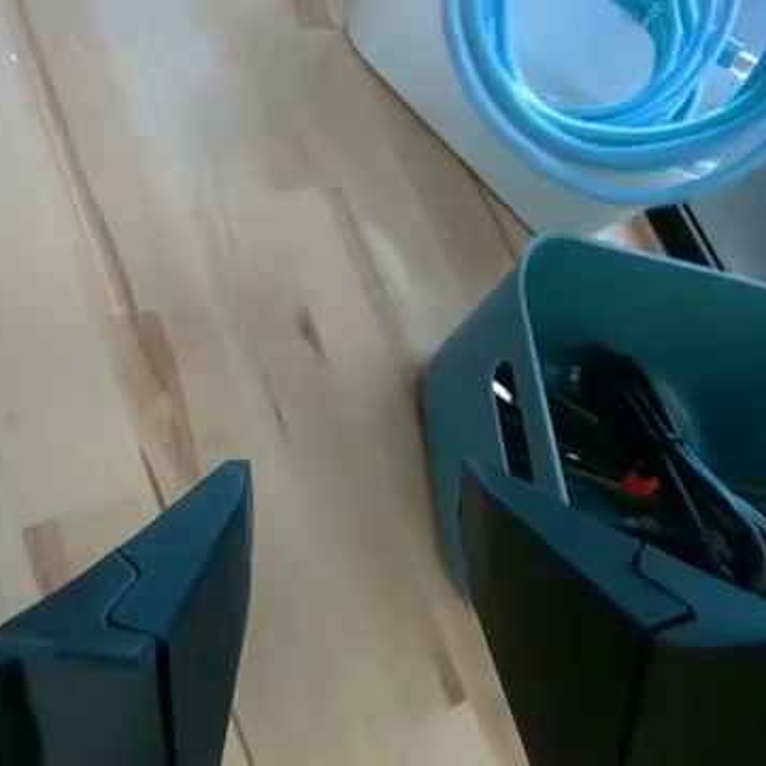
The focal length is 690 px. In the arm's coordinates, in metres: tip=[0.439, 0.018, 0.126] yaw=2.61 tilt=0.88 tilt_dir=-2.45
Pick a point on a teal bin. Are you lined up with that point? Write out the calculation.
Teal bin: pixel (730, 341)
Going straight down, the gripper lands at: (175, 610)
Offset right in the picture ~ 0.256 m
Offset up in the picture ~ 0.134 m
Picture right, in the arm's axes = (cos(yaw), sin(yaw)) = (cos(2.61), sin(2.61)) = (-0.862, 0.507)
Picture up, in the arm's axes = (-sin(yaw), cos(yaw)) = (-0.507, -0.862)
Move = offset right * picture right + offset up * picture up = 0.256 * (-0.862, 0.507) + 0.134 * (-0.507, -0.862) = (-0.289, 0.014) m
Target = tip + move = (0.439, 0.018) + (-0.289, 0.014) = (0.150, 0.032) m
Length of the move = sqrt((-0.289)**2 + 0.014**2) = 0.289 m
Lined up (within 0.02 m)? 0.289 >= 0.02, so no
